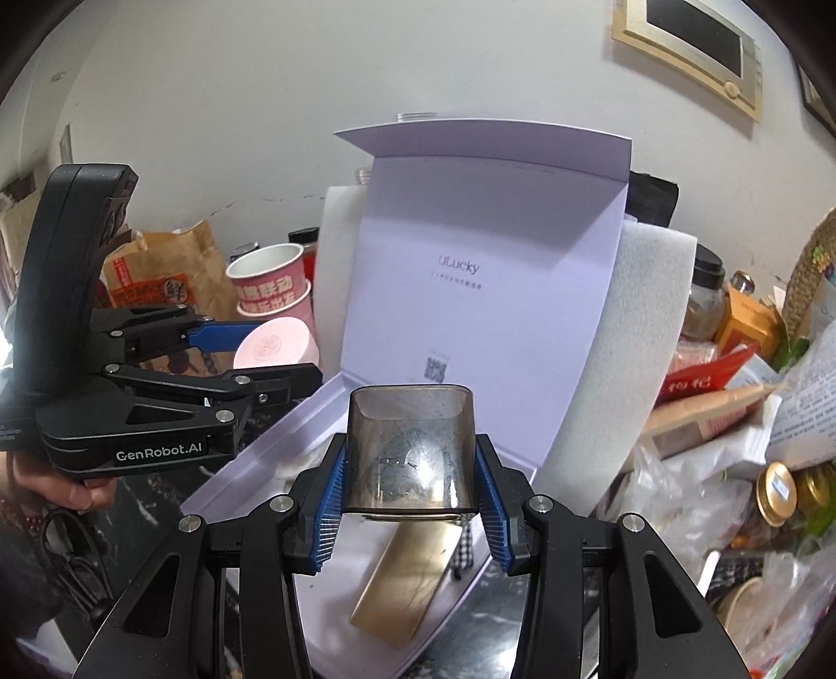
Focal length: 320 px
toward the smoky translucent square cup, the camera-relative depth direction for the gold flat case seen at (405, 580): closer
The gold flat case seen at (405, 580) is the target; the vertical direction the smoky translucent square cup needs to travel in the image is down.
